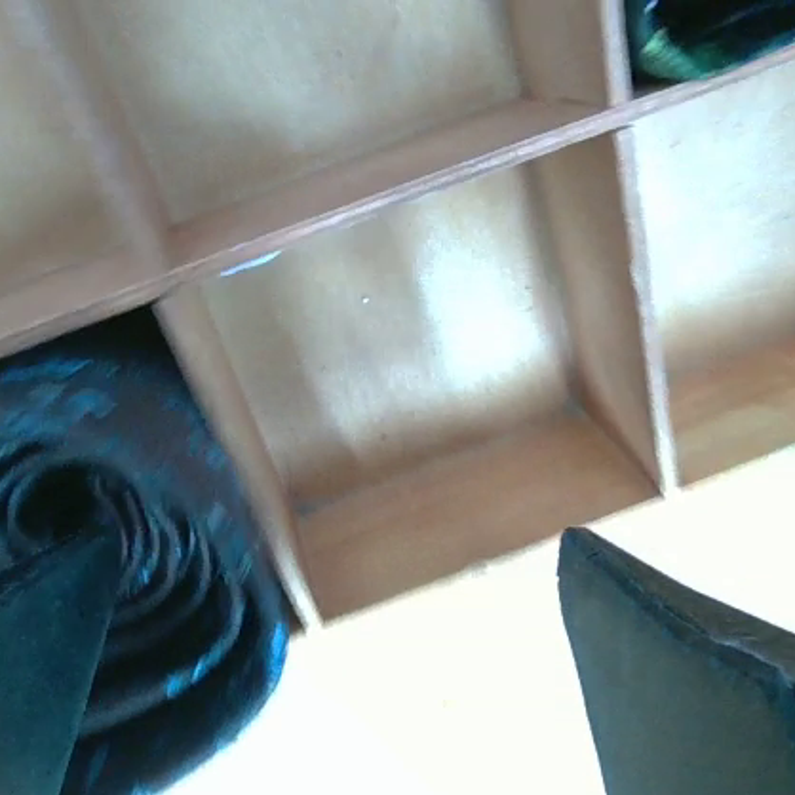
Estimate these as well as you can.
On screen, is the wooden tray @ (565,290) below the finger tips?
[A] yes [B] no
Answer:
B
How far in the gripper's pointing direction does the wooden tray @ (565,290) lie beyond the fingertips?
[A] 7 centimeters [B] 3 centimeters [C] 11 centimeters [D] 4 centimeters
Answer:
A
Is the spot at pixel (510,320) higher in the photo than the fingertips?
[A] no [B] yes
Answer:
B
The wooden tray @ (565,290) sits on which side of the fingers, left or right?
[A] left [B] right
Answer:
B
